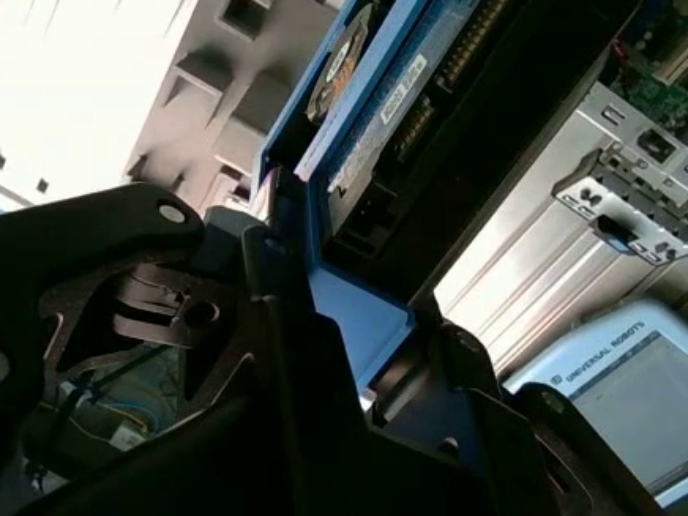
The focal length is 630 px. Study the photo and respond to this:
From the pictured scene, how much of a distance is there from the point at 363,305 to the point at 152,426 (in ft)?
5.81

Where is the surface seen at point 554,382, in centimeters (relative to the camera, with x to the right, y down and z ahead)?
(18.7, 11.1, 56.7)

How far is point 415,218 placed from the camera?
0.432 ft

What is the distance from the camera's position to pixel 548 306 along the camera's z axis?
1.875 feet

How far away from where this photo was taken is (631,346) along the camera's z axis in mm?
547

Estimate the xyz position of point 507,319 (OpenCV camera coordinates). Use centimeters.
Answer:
(14.8, 5.6, 57.9)

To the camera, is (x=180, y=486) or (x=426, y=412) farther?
(x=426, y=412)

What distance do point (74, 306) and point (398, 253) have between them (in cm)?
6.7

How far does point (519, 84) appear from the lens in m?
0.12

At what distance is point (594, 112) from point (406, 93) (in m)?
0.21

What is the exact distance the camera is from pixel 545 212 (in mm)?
528

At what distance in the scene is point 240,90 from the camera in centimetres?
47.1

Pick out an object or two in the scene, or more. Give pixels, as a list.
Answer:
- disk (398,84)

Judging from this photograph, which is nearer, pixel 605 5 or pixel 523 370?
pixel 605 5

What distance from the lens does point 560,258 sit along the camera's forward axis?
0.55 meters

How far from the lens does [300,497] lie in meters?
0.07

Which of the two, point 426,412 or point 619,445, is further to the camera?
point 619,445

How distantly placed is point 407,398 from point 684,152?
26.2 cm
